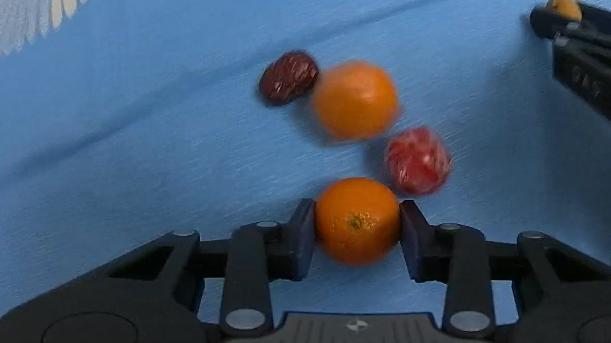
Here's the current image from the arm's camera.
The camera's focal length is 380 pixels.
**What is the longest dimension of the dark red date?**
32 mm

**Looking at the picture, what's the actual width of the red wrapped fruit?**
26 mm

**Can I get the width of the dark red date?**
22 mm

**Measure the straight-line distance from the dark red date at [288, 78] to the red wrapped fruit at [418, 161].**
72 mm

